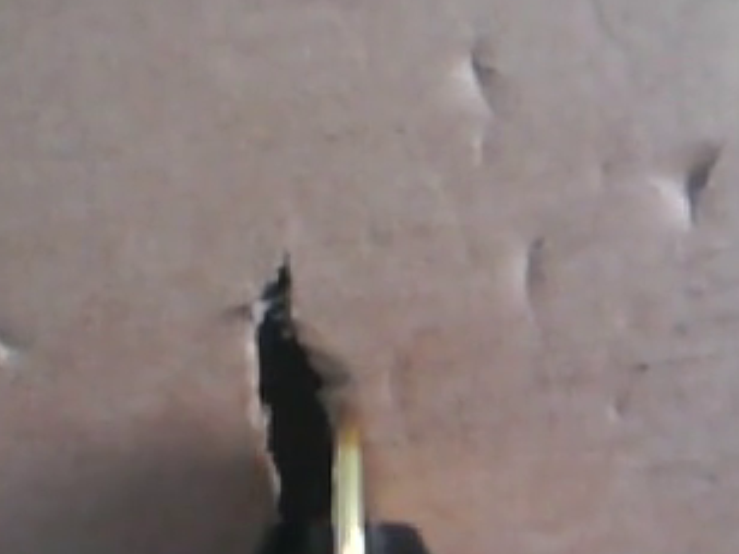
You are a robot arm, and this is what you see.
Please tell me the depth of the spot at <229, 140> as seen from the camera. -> Roughly 13.2 centimeters.
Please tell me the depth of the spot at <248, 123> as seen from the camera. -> Roughly 13.2 centimeters.
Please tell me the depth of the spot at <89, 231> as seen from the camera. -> Roughly 13.1 centimeters.
